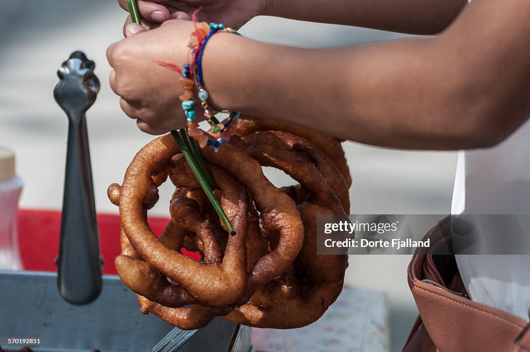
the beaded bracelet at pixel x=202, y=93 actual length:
9.0cm.
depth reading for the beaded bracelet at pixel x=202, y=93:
63.2cm.
